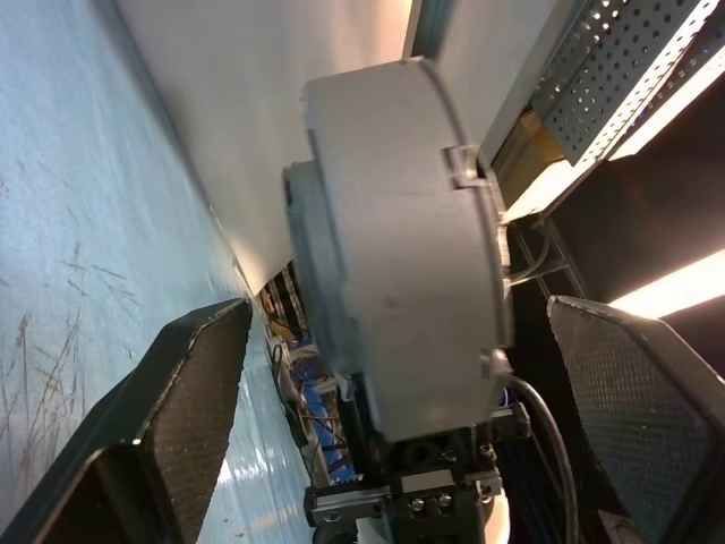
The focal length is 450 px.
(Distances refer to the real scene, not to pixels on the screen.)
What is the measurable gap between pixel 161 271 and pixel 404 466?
11.61 inches

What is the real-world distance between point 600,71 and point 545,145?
0.563 ft

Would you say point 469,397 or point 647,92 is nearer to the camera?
point 469,397

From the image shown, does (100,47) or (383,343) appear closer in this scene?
(383,343)

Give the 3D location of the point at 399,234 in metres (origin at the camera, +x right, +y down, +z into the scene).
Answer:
(0.007, -0.008, 0.086)

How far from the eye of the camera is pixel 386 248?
0.086 meters

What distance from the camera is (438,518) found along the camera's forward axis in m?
0.162

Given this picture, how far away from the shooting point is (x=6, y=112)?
19.3 cm

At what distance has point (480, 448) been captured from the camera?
0.167m

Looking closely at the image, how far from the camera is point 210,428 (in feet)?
0.257

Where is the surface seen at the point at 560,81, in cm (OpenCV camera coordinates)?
(33.3, -33.5, 75.3)

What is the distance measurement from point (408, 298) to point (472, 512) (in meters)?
0.117

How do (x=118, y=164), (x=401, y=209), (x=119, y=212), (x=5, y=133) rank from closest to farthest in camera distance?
(x=401, y=209) < (x=5, y=133) < (x=119, y=212) < (x=118, y=164)

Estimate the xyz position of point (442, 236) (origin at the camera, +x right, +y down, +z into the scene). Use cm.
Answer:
(1.5, -0.8, 8.7)

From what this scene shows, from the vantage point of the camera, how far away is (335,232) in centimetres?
8.8

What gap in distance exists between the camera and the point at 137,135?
1.517ft

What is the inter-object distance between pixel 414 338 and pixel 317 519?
0.441 ft

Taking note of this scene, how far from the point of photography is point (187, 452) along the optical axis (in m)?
0.069

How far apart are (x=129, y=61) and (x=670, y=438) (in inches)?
25.64

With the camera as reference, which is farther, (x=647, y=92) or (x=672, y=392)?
(x=647, y=92)

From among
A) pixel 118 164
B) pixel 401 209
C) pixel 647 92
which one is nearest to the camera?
pixel 401 209

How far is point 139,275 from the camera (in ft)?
1.029

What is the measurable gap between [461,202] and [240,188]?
79.4cm
